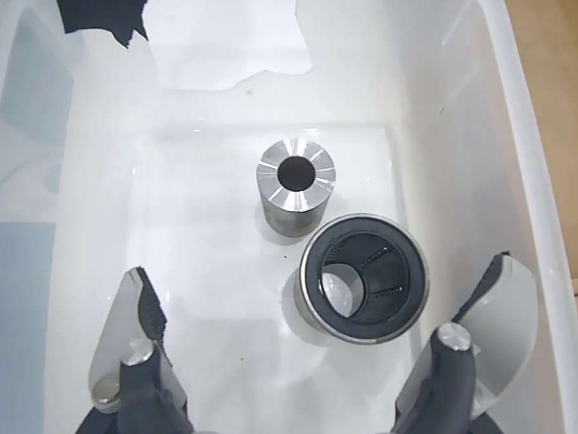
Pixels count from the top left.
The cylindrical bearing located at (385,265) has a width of 5.1cm.
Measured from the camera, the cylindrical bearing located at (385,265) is 13.4cm away.
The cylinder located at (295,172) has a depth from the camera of 14.9cm.
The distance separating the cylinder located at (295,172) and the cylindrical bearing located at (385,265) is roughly 6.1cm.
